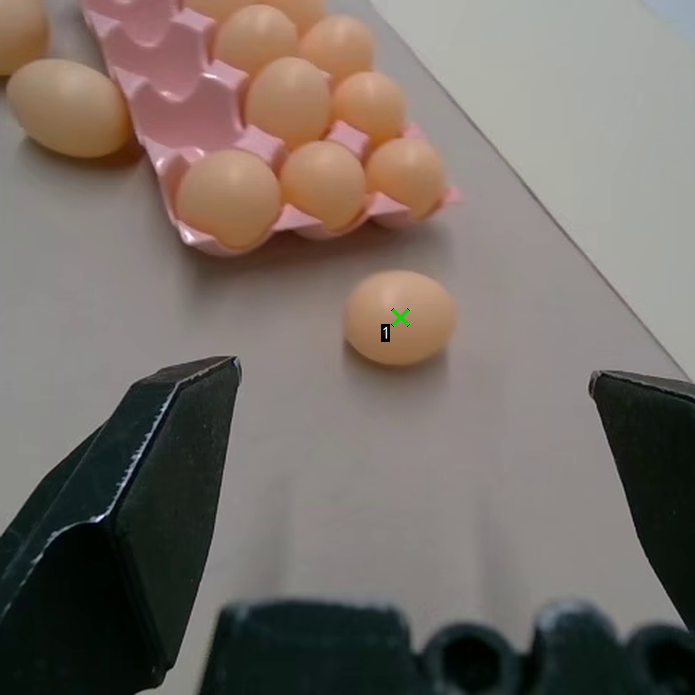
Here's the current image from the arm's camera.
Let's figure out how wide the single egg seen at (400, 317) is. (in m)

0.046 metres

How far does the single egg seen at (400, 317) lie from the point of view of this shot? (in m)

0.224 metres

